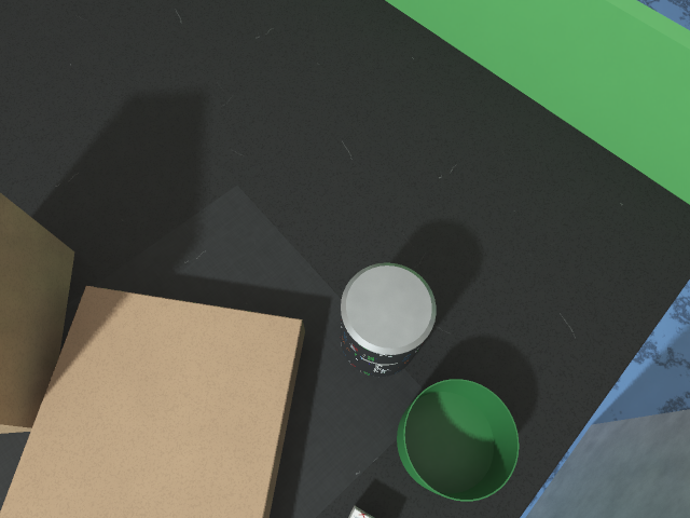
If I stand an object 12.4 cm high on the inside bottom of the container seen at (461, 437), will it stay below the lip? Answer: Nope.
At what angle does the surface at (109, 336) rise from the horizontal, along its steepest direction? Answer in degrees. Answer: 0°.
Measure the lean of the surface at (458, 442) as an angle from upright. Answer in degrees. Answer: 90°.
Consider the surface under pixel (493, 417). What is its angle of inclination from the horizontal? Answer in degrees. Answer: 88°.
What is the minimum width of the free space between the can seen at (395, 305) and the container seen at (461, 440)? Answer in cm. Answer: 2.7 cm.
